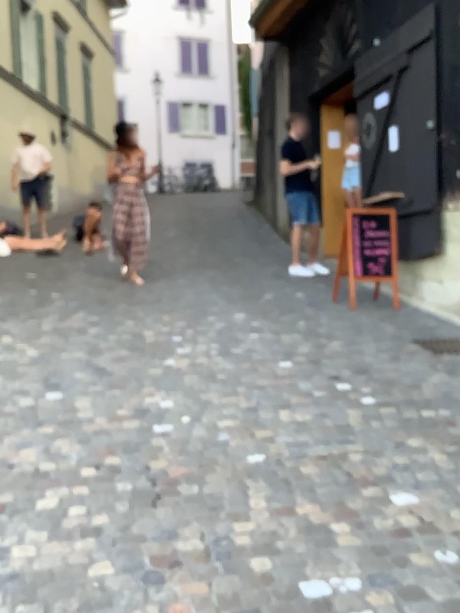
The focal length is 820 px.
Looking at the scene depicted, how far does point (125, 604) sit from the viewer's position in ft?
8.06

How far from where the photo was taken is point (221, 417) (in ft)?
14.0

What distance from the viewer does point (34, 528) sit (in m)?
2.97

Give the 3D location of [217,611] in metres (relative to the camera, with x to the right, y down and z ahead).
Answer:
(-0.04, 0.90, 2.42)

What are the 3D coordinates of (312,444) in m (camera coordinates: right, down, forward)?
(0.39, 0.65, 3.87)

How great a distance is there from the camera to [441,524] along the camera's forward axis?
118 inches

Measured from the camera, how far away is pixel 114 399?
4.59 m

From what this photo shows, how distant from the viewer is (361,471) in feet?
11.6

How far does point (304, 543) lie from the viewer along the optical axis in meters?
2.86

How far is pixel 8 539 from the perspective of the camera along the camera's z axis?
2.88 m

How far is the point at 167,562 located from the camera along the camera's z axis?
2.71 meters
